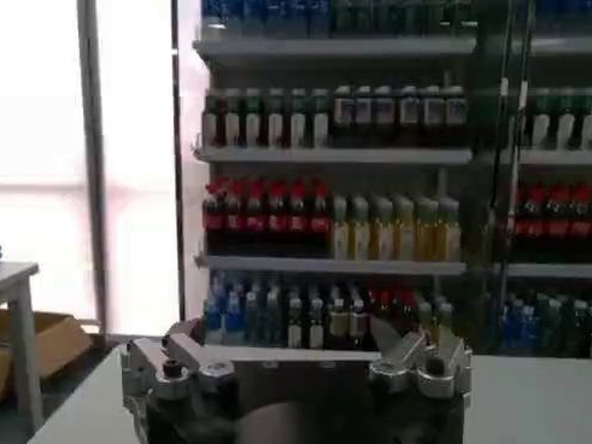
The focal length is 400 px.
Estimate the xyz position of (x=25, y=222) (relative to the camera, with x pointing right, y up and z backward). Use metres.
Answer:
(-1.432, -0.003, -2.000)

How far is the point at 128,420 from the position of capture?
0.408 m

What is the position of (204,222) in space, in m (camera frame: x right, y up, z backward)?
(-0.313, -0.002, -1.336)

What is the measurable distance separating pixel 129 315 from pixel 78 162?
2.742ft

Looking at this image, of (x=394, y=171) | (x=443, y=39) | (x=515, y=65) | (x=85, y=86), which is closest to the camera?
(x=515, y=65)

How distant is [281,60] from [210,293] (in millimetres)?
866

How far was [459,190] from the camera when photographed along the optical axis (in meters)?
1.575

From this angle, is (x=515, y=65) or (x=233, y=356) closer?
(x=233, y=356)

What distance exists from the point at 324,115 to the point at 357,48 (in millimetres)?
236

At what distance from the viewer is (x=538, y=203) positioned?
133.9cm

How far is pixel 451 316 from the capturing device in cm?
136.4

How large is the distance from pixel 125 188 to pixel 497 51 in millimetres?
1657

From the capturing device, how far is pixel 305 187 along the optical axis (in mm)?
1443

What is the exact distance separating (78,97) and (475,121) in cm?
177.1

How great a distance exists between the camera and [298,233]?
133.9cm

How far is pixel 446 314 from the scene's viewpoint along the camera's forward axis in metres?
1.354

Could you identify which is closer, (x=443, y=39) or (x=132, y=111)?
(x=443, y=39)

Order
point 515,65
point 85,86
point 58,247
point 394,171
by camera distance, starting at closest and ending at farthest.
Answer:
point 515,65 < point 394,171 < point 85,86 < point 58,247

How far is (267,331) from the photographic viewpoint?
1.370 metres

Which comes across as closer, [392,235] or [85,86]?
[392,235]

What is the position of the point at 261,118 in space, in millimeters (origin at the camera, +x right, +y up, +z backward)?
(-117, 339, -1309)

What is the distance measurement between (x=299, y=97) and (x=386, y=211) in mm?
471

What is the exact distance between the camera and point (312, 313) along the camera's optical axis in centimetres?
136.5
